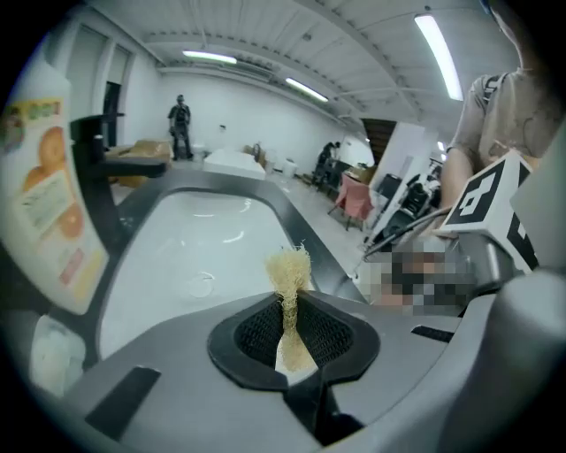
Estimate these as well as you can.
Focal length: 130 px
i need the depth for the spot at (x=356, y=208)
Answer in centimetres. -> about 222.6 cm
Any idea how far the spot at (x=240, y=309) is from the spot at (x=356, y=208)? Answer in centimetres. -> about 252.3 cm
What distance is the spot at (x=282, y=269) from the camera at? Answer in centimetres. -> about 9.9 cm
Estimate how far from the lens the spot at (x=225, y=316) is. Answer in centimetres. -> about 6.1 cm
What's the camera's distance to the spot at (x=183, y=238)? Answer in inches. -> about 8.5 in
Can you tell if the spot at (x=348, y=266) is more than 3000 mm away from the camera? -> no
